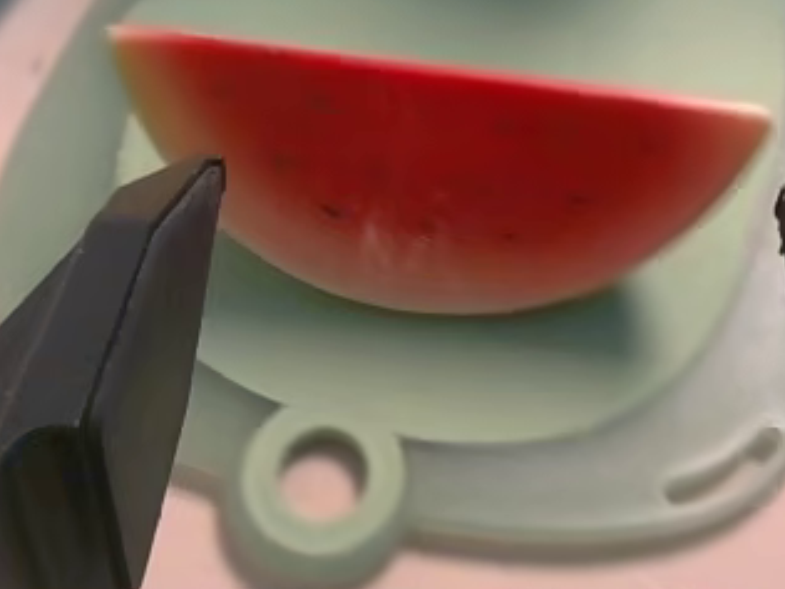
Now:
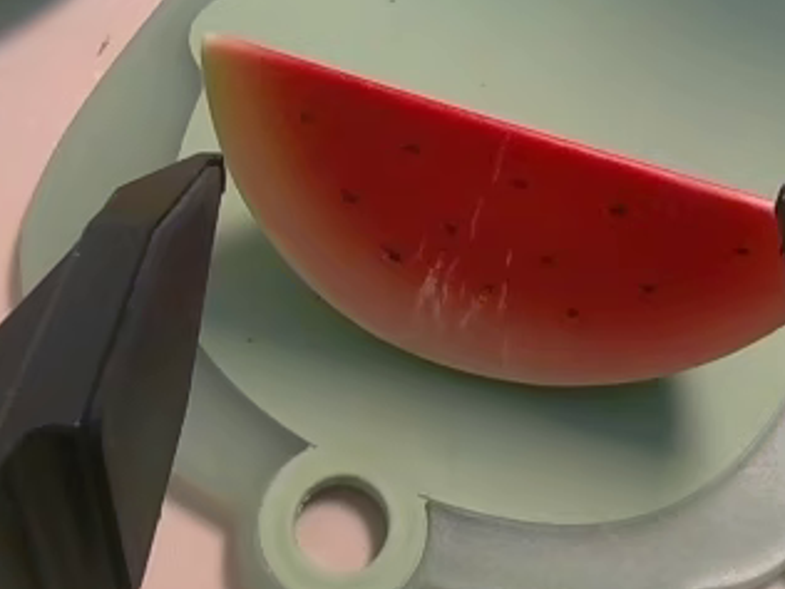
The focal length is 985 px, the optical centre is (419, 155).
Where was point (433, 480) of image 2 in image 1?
[405, 419]
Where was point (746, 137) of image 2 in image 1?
[671, 48]
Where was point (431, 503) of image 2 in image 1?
[406, 440]
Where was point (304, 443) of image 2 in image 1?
[275, 404]
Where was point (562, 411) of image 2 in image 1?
[521, 334]
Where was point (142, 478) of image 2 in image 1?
on the gripper
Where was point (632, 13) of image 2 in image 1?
out of view
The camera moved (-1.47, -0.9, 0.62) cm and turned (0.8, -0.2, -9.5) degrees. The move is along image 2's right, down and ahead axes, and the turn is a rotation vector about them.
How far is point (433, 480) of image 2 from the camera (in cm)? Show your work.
In image 1: (405, 419)
Lens distortion: small
Without the rotation = (405, 419) rotated by (-0.8, 0.2, 9.5) degrees = (364, 428)
Parallax in x = 364 - 433 = -69 px
Pixels from centre = 364 - 419 = -55 px
Depth = (focal length × move right - pixels from centre × move ahead) / parallax = (985 × (-1.47) - (-55) × 0.62) / (-69) = (-1447.95 - (-34.1)) / (-69) = -1413.85 / (-69) = 20.5 cm
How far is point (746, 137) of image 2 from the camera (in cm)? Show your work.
In image 1: (671, 48)
Lens distortion: small
Without the rotation = (671, 48) rotated by (-0.8, 0.2, 9.5) degrees = (687, 105)
Parallax in x = 687 - 746 = -59 px
Pixels from centre = 687 - 419 = 268 px
Depth = (focal length × move right - pixels from centre × move ahead) / parallax = (985 × (-1.47) - 268 × 0.62) / (-59) = (-1447.95 - 166.16) / (-59) = -1614.11 / (-59) = 27.4 cm
